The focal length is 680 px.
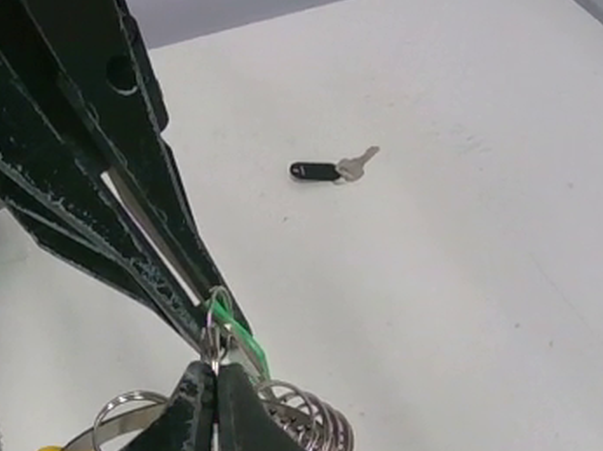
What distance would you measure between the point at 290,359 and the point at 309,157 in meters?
0.22

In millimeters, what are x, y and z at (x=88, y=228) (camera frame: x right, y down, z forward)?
(-54, 1, 168)

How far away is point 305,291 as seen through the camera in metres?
0.55

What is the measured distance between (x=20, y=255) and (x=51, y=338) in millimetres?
97

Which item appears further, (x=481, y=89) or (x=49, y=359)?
(x=481, y=89)

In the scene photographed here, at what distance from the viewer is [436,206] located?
621 millimetres

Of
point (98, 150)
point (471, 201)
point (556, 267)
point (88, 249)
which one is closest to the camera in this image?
point (98, 150)

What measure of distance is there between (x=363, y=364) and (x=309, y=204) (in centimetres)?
16.8

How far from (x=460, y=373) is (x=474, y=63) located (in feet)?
1.24

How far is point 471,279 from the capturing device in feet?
1.86

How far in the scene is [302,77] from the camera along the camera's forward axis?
2.426 feet

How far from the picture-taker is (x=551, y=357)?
521mm

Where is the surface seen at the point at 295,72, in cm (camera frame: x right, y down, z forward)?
(-0.8, -16.1, 74.4)

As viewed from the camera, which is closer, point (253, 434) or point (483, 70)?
point (253, 434)

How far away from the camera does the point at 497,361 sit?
518 mm

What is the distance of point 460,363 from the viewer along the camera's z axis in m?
0.52

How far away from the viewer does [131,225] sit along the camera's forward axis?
0.17 m

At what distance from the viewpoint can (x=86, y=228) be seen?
0.554ft

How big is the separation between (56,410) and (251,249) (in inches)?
8.21

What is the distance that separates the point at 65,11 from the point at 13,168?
37 mm

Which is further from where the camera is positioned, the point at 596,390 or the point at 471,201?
the point at 471,201

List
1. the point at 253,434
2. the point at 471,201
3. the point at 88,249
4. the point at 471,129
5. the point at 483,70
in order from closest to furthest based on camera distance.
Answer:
the point at 253,434, the point at 88,249, the point at 471,201, the point at 471,129, the point at 483,70

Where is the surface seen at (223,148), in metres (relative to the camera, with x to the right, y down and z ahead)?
(-0.076, -0.073, 0.664)
